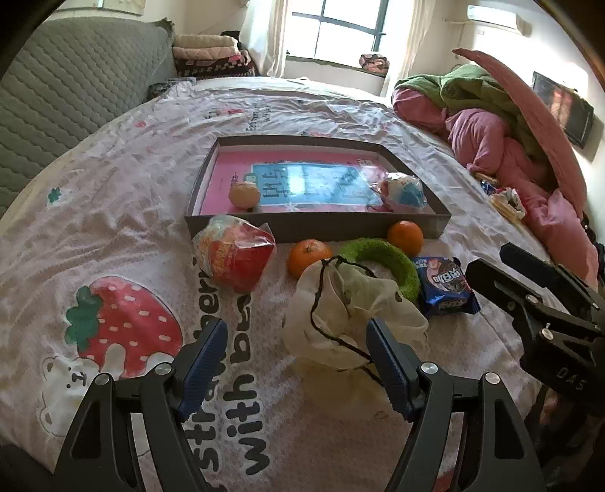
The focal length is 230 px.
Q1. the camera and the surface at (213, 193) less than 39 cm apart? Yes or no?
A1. yes

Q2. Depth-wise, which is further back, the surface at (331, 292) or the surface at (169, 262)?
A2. surface at (169, 262)

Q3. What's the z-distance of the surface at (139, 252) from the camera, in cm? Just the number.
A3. 19.4

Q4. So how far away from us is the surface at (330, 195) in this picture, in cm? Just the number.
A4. 28.8

